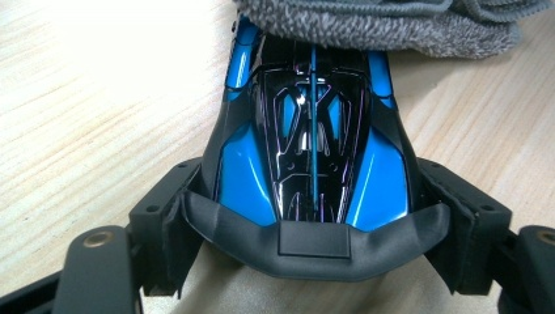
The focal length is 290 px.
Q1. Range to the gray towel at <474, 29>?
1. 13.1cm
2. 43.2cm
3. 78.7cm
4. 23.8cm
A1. 1

